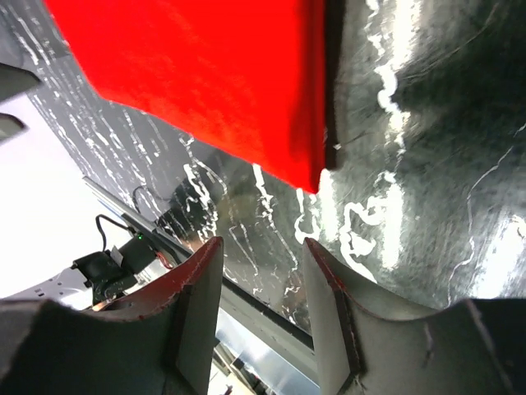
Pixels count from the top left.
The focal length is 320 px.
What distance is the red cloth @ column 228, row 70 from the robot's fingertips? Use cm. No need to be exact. 8 centimetres
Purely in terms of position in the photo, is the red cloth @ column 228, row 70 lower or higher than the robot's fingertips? higher
